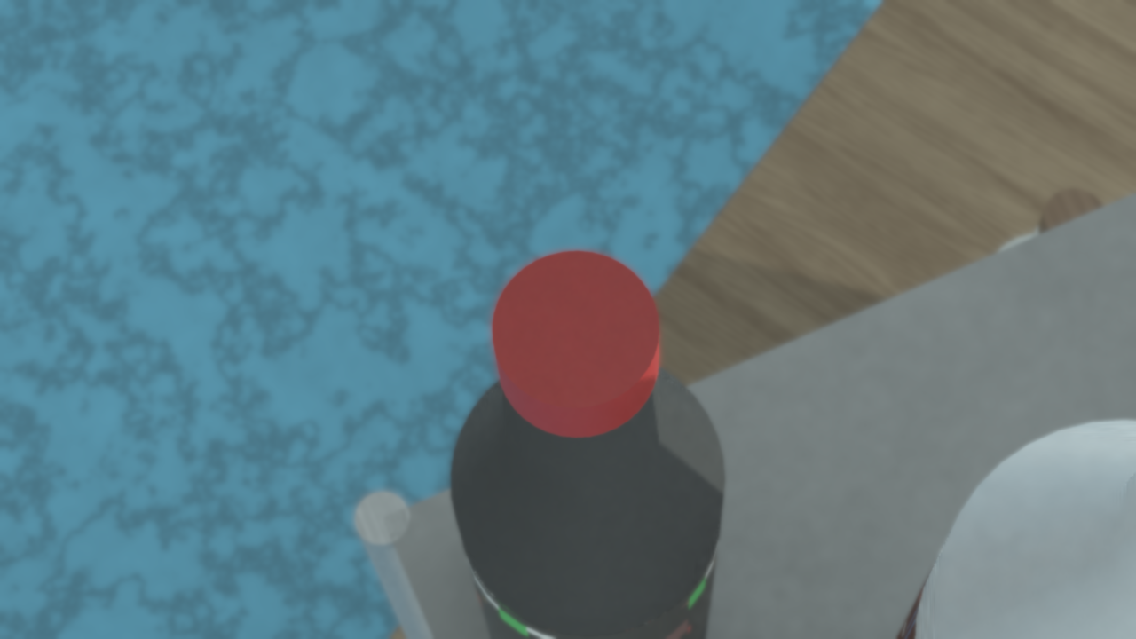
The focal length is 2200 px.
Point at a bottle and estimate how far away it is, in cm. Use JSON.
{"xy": [587, 466], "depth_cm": 41.9}
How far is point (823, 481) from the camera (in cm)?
61.9
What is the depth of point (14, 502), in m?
2.208
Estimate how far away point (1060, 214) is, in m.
1.064
